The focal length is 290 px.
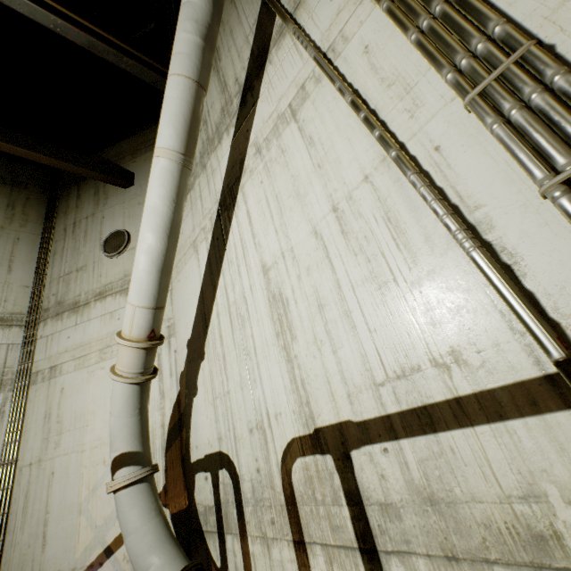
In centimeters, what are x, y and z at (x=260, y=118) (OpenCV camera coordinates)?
(-37, -253, 432)

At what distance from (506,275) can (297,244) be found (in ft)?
6.72

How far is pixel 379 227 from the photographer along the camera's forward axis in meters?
2.52

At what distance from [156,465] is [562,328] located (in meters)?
4.73

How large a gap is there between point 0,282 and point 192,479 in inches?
276

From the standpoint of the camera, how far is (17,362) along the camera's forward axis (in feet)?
21.7

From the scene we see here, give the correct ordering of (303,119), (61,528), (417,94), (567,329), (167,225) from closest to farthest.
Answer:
(567,329) → (417,94) → (303,119) → (167,225) → (61,528)

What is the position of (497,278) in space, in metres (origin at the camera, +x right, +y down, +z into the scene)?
(1.26, -0.04, 1.70)

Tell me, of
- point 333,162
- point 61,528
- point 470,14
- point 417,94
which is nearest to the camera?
point 470,14

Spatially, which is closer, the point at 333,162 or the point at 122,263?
the point at 333,162

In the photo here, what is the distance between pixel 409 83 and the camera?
2479 millimetres

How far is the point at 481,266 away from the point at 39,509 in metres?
7.86

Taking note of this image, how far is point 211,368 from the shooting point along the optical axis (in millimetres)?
4543

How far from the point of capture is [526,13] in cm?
188

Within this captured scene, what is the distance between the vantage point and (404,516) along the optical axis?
2.07 metres

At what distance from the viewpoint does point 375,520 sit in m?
2.23

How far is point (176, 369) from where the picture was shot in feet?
18.1

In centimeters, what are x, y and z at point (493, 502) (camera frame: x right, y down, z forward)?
(124, 129, 170)

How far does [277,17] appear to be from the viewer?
434 centimetres

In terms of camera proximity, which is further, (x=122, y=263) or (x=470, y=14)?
(x=122, y=263)

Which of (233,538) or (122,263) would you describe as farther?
(122,263)

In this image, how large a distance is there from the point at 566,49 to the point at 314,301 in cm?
246

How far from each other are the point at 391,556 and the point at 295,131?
14.0 feet
